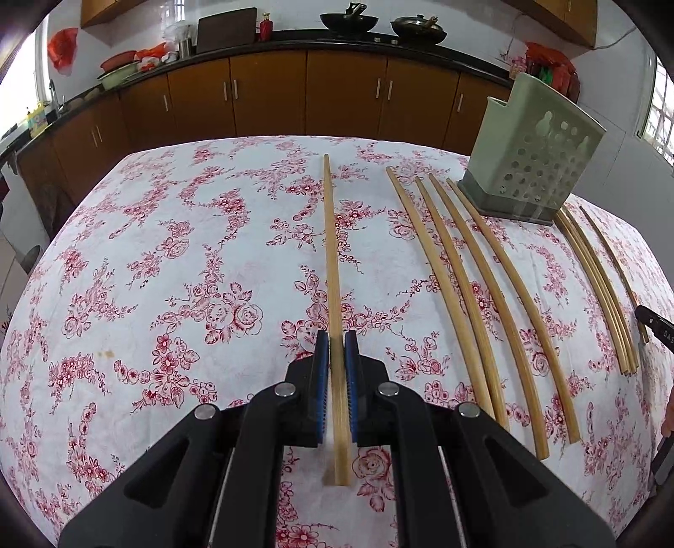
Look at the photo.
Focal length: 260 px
How far into the scene is the grey-green perforated plastic utensil holder @ (530, 165), counting from the camera, in mm? Answer in JSON.
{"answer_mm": 172}
From where the camera is, is pixel (425, 160) the more distant one compared to pixel (351, 318)? Answer in JSON.
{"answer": true}
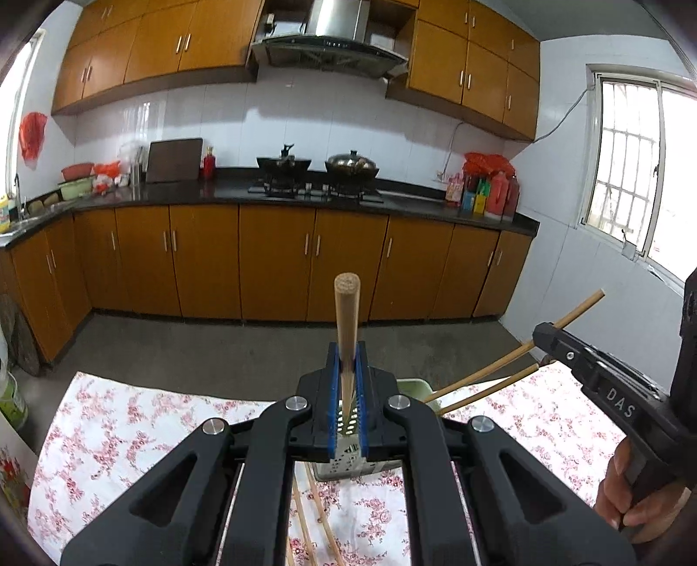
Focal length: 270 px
How far into the scene is the pale green tray @ (414, 385), counting from the camera, in mm? Answer in JSON.
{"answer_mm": 296}
From where the camera is, is the stove counter @ (305, 192) the more distant one compared to the perforated metal utensil holder @ (344, 468)? Answer in JSON.
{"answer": true}
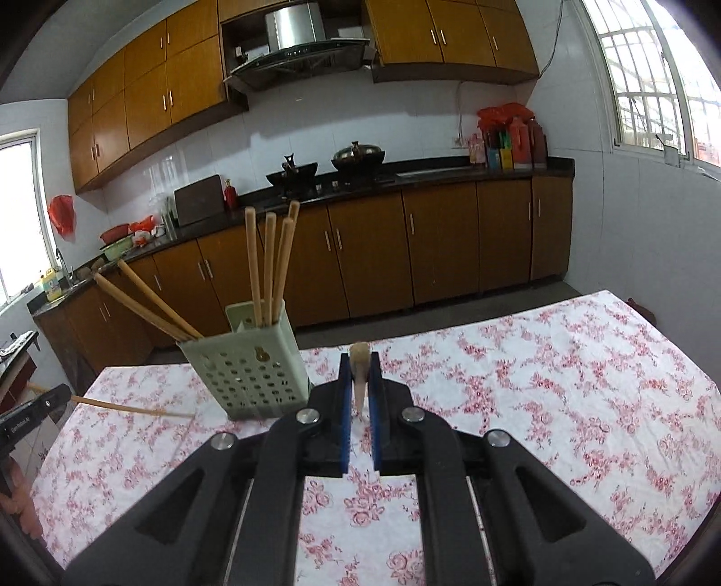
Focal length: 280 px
How far into the scene is the holder @ (253, 369), counting from the camera, in mm? Answer in JSON.
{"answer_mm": 293}
From where the camera is, is pixel (204, 221) the more distant one compared to pixel (425, 189)? Answer in JSON.
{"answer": true}
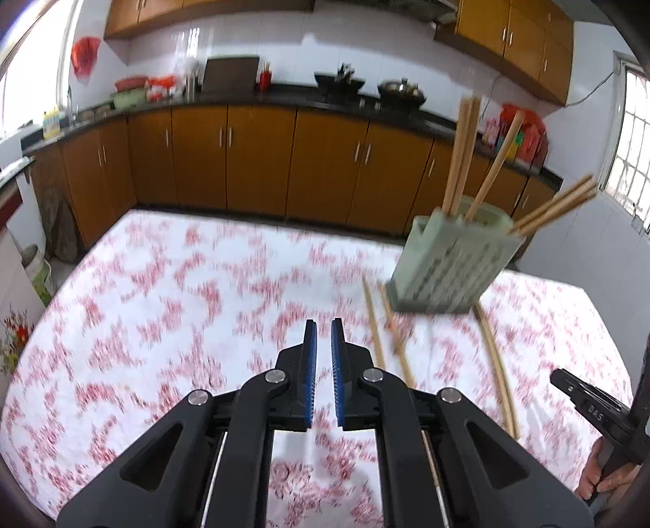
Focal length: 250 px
How far into the scene is the pale green slotted utensil holder @ (447, 264), counting from the camera, in mm? Answer in JSON.
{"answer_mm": 251}
From where the camera is, is the table @ (163, 284) the more distant one compared to pixel (180, 204)? Answer in JSON.
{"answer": false}
